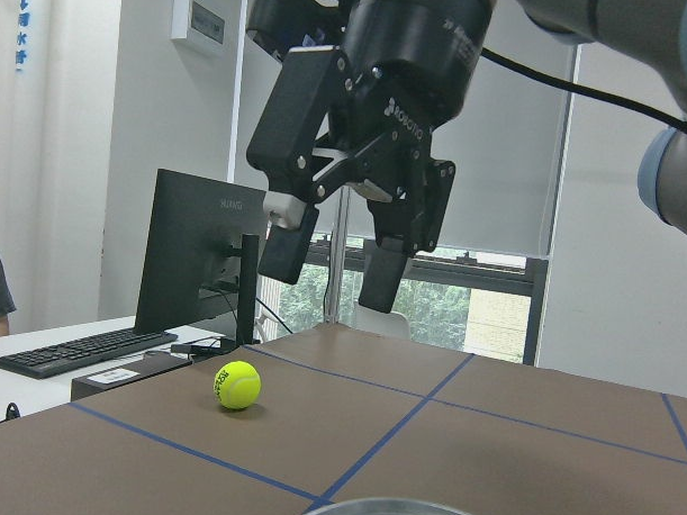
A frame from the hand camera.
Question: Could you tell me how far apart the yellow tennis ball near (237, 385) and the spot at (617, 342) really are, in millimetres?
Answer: 1926 millimetres.

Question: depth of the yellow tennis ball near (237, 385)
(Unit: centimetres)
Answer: 74.5 centimetres.

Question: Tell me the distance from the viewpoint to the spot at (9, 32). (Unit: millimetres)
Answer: 2327 millimetres.

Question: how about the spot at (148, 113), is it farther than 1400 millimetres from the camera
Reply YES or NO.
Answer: YES.

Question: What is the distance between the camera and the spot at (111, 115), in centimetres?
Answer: 222.8 centimetres.

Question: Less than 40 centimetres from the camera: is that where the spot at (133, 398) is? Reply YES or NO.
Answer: NO.

